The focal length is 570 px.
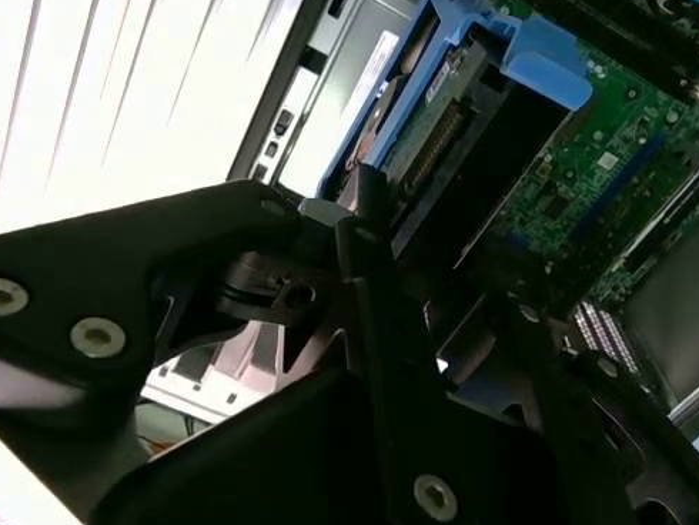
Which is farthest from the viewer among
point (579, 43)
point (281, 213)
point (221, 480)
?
point (579, 43)

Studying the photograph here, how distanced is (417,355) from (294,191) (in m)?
0.247

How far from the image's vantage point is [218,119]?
46.8cm

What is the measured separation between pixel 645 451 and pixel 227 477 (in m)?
0.077

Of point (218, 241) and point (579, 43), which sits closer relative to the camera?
point (218, 241)

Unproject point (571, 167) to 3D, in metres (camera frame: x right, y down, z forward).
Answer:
(0.179, -0.077, 0.448)

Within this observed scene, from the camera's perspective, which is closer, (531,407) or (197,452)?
(197,452)

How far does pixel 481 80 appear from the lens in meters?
0.126

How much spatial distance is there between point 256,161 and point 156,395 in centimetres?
42.8

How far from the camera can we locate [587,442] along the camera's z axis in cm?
8.3

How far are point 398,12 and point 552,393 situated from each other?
228mm

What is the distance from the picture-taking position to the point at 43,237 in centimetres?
7.9

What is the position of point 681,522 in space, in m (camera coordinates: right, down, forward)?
(0.055, 0.043, 0.090)

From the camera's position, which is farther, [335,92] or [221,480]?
[335,92]

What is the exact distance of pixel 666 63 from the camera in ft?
1.304

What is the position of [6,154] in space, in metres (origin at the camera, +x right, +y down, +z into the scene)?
(-0.298, -0.094, 0.499)

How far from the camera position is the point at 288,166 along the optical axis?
1.035 ft

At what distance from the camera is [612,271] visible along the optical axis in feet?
1.625

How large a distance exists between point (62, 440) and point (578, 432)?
0.072 meters

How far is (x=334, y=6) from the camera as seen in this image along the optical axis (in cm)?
26.2

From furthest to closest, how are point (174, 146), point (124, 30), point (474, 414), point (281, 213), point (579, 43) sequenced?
point (174, 146) → point (124, 30) → point (579, 43) → point (281, 213) → point (474, 414)

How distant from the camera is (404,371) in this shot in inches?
3.19

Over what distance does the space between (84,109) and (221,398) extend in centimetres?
33.3
